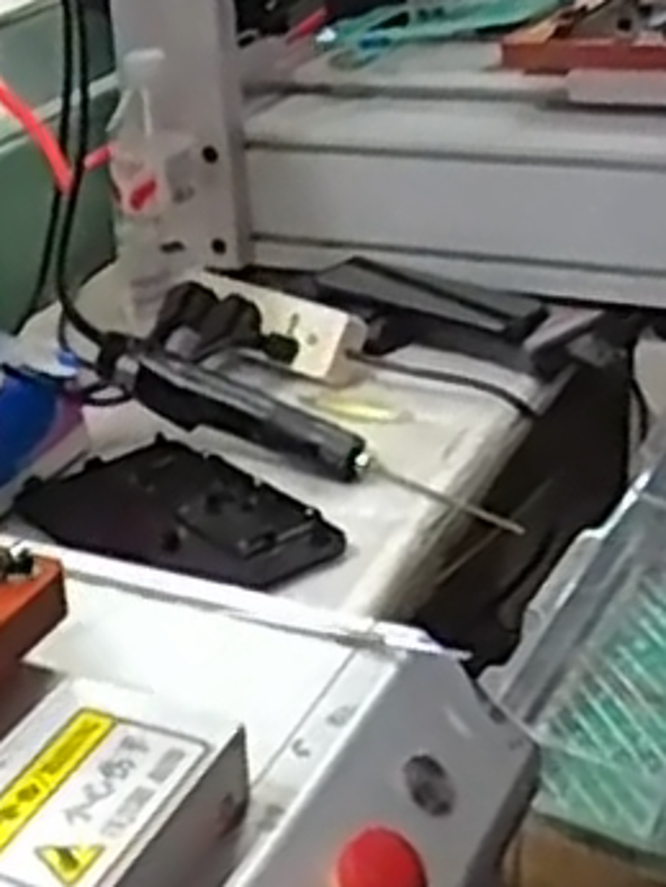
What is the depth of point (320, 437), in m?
1.041
